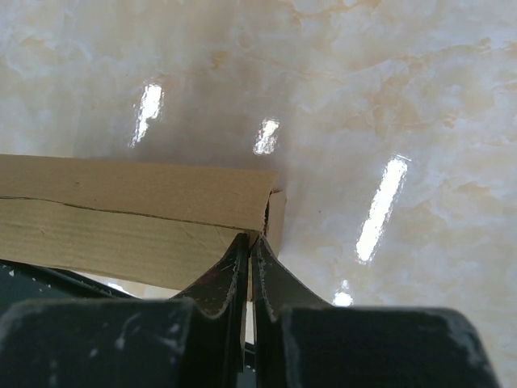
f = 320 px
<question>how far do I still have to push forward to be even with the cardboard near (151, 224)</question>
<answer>0.4 in.</answer>
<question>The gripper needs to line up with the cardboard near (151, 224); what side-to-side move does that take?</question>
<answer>2.0 in left.</answer>
